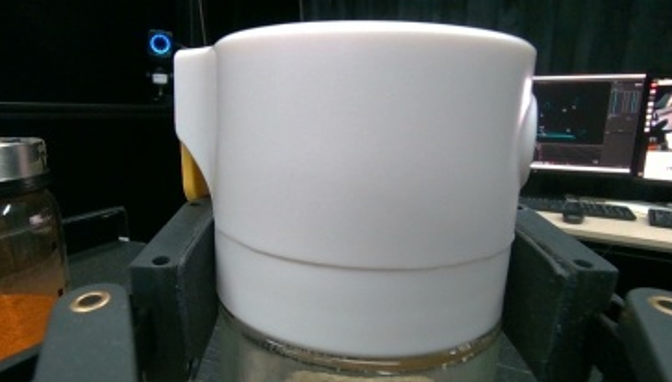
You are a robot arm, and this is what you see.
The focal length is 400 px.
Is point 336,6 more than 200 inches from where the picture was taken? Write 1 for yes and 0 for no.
0

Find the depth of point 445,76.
5.6 centimeters

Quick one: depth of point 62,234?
16.1 centimeters

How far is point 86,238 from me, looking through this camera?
32.5 centimeters

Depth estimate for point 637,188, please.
168.5 centimeters

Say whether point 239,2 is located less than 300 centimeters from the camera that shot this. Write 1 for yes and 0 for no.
1

